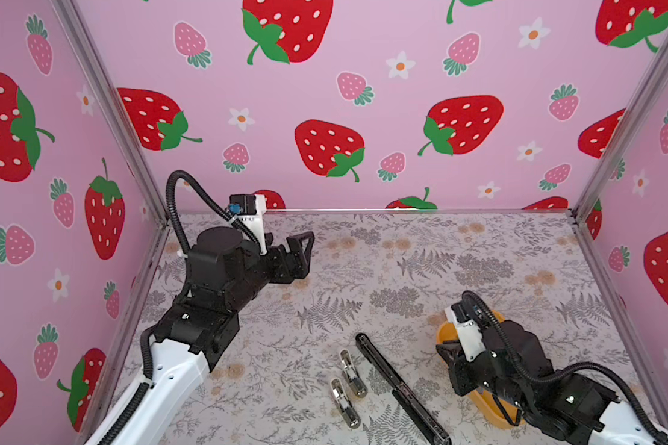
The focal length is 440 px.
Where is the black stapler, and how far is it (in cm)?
(408, 403), 87.3 cm
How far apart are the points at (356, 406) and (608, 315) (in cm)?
63.7
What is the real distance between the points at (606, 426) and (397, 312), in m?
0.554
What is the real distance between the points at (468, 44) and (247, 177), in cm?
62.9
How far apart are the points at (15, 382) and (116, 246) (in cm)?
39.3
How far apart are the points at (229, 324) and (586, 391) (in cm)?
46.0
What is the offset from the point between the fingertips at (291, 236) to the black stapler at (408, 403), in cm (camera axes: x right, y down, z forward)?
21.7, 32.6, 11.6
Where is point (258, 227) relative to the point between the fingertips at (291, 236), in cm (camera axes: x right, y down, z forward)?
-3.6, -0.8, -10.0
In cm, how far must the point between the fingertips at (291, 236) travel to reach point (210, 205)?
17.7
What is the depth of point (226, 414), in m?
0.886
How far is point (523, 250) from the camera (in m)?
1.157
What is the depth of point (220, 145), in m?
1.109
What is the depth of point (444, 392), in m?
0.911
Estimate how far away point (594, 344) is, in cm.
98.6
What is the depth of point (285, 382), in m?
0.926
